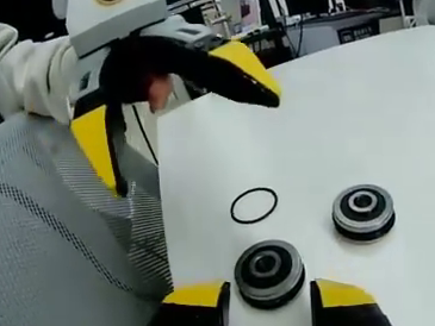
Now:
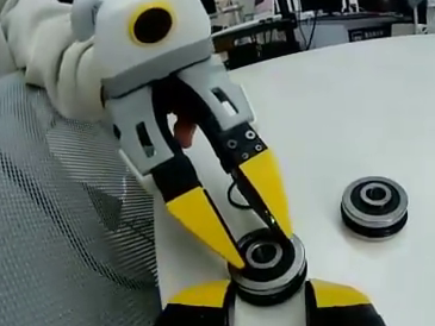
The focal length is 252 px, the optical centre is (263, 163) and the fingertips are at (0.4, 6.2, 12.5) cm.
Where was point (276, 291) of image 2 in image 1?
[277, 296]
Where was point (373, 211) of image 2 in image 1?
[361, 217]
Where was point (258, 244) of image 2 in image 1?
[259, 256]
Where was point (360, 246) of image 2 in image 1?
[353, 250]
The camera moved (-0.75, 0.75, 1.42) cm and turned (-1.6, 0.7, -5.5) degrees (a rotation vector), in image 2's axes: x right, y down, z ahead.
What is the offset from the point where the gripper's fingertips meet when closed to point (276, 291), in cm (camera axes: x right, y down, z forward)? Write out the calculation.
Match in image 1: (277, 296)
Lens distortion: too large to triangulate
Depth by eye ~ 11.0 cm
Right of the camera ~ 0.6 cm
Down from the camera ~ 6.1 cm
From the fingertips = (right, down, depth) - fingertips = (0.6, 6.1, 11.0) - (0.4, 6.2, 12.5) = (0.2, -0.1, -1.5) cm
Between the fingers? yes
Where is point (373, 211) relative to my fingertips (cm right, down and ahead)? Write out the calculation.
Match in image 1: (361, 217)
Lens distortion: too large to triangulate
Depth by eye ~ 13.3 cm
Right of the camera ~ 6.3 cm
Down from the camera ~ 2.7 cm
From the fingertips = (right, down, depth) - fingertips = (6.3, 2.7, 13.3) - (0.4, 6.2, 12.5) = (5.9, -3.5, 0.8) cm
Between the fingers? no
